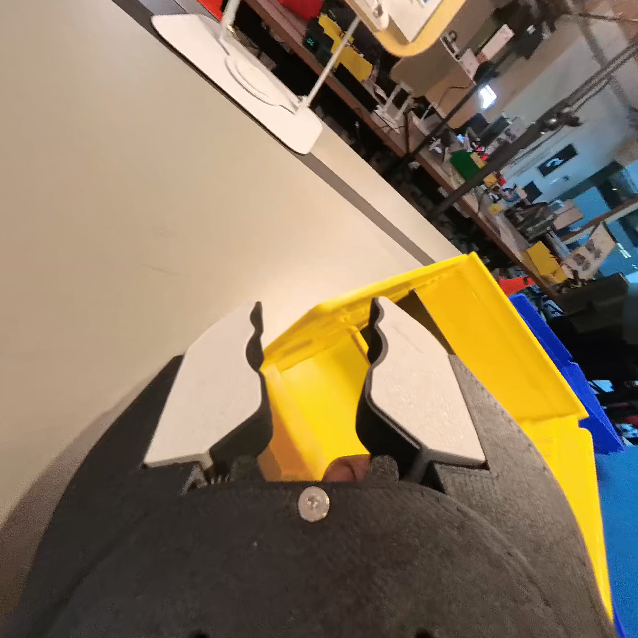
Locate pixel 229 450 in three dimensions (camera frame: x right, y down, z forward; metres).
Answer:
(-0.022, 0.032, 0.066)

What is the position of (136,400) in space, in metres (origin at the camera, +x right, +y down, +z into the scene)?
(-0.051, 0.023, 0.075)

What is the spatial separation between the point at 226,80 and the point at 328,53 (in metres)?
1.275

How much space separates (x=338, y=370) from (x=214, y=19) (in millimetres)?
570

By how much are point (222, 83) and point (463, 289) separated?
399 millimetres

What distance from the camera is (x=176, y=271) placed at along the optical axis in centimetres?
19.8

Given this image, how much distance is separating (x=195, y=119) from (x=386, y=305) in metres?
0.315

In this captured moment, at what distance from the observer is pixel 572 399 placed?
0.905 ft

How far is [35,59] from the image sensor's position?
208 millimetres

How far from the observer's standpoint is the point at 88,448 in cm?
13.0

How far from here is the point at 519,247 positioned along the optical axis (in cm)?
204.3

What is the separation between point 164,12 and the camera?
1.138 feet

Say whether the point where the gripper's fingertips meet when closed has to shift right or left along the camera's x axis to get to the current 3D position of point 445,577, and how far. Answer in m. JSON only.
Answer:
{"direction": "right", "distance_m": 0.021}

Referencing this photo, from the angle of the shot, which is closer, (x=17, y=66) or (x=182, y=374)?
(x=182, y=374)

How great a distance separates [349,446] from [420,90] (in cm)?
194.8

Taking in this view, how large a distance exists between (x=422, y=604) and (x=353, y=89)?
1752mm

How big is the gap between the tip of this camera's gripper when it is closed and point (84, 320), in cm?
13.3

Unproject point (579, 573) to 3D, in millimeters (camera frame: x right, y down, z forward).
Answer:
(44, 43, 45)

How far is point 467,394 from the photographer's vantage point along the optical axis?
77mm

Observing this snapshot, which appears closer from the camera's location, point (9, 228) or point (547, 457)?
point (9, 228)

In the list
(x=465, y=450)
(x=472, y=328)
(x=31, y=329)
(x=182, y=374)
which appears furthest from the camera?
(x=472, y=328)

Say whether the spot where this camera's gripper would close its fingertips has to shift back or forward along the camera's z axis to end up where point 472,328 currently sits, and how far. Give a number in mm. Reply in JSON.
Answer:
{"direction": "forward", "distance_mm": 173}

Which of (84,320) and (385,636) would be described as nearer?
(385,636)

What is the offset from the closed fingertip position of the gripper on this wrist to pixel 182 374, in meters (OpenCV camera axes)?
(-0.042, 0.026, -0.061)

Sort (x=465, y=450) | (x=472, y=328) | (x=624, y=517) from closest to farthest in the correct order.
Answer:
(x=465, y=450) → (x=472, y=328) → (x=624, y=517)

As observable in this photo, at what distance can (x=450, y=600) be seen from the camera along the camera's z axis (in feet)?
0.129

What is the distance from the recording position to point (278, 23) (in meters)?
1.163
